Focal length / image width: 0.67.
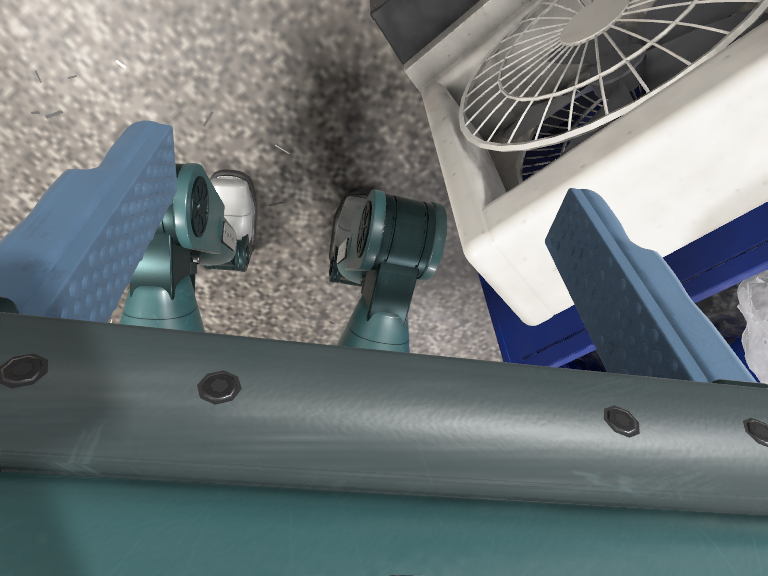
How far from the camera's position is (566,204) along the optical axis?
151 mm

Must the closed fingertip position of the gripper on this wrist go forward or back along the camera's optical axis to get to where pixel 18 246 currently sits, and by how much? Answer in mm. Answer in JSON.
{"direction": "back", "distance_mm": 61}

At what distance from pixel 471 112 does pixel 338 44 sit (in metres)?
0.30

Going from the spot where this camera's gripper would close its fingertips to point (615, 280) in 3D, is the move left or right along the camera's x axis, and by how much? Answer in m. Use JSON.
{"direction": "right", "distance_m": 0.058}

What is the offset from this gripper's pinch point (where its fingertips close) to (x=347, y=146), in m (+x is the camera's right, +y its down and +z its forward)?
(-0.068, -0.244, 0.847)

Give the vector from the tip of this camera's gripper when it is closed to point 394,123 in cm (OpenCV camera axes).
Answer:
(2.2, -28.0, 82.1)

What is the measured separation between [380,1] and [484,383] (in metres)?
0.76

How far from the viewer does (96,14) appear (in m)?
0.83

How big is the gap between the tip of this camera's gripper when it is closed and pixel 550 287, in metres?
0.34

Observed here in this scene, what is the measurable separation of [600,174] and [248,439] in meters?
0.39

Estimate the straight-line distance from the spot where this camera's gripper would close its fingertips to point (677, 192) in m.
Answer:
0.34

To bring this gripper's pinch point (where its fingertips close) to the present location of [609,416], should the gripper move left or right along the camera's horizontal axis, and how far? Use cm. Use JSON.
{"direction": "right", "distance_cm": 3.1}

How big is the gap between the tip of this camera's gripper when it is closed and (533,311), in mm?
352

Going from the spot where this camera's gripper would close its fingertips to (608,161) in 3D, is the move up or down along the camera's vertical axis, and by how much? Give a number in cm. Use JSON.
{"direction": "up", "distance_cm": 6.5}

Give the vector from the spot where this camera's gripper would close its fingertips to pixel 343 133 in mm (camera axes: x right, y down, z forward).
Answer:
(-74, -263, 830)

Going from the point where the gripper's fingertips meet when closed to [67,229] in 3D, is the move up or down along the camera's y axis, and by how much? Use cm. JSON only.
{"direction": "down", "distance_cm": 1.8}

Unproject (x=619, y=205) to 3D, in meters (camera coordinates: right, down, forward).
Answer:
(0.182, -0.064, 0.401)

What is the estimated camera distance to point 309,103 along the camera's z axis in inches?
37.04

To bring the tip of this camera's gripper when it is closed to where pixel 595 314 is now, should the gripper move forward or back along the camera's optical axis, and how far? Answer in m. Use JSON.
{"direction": "back", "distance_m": 0.020}

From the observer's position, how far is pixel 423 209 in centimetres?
64.3
